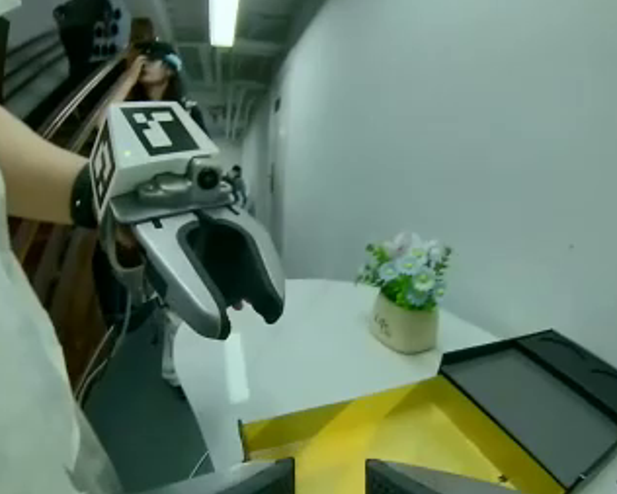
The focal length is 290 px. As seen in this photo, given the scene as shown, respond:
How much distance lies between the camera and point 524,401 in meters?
0.25

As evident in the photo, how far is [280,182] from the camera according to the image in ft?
9.21

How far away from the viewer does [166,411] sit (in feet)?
4.11

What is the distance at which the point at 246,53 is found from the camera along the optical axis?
2.95m

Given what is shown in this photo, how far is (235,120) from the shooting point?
14.187ft

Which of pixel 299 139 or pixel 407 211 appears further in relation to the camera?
pixel 299 139

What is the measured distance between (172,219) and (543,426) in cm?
39.2

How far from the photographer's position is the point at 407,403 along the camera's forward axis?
1.000 ft

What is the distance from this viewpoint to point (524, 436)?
0.648ft

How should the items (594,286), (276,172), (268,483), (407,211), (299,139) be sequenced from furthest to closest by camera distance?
1. (276,172)
2. (299,139)
3. (407,211)
4. (594,286)
5. (268,483)

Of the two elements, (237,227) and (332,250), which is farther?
(332,250)

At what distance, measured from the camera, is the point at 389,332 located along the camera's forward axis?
0.45m

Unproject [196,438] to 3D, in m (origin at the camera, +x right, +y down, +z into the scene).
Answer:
(-0.527, 0.824, 1.098)

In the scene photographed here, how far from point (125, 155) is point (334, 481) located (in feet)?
1.05

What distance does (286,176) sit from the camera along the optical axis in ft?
8.39

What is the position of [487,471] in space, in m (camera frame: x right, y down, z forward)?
(0.184, 0.221, 0.210)

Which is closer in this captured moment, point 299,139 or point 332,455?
point 332,455

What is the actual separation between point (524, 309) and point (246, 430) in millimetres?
528

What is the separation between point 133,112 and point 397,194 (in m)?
0.82

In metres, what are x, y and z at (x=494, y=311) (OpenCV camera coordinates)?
(0.391, 0.120, 0.538)

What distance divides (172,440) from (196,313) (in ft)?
4.36

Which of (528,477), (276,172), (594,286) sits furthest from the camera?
(276,172)

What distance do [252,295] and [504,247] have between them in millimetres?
536
